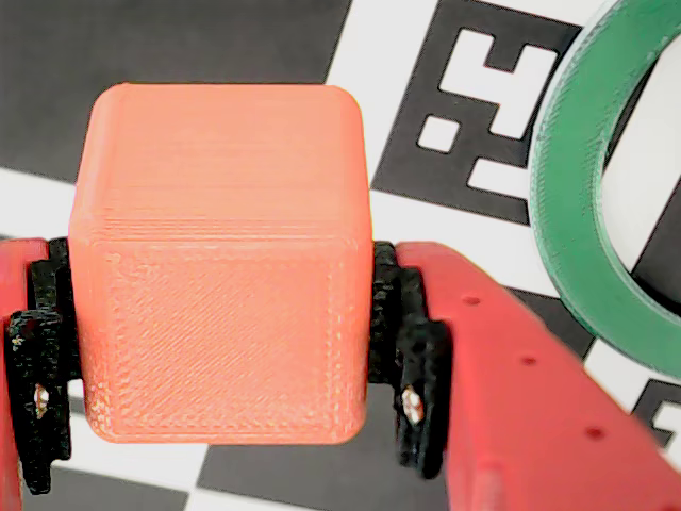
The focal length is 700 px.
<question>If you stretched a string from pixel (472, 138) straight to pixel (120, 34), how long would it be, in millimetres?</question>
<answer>91 millimeters.</answer>
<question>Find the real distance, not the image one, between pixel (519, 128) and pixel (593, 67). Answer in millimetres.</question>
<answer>23 millimeters.</answer>
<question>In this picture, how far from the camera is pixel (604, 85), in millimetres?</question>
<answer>171 millimeters.</answer>
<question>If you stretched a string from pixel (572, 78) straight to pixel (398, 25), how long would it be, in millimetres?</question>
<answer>45 millimeters.</answer>
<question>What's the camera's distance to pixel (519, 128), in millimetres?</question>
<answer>176 millimeters.</answer>
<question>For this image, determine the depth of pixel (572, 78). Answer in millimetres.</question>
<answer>170 millimeters.</answer>
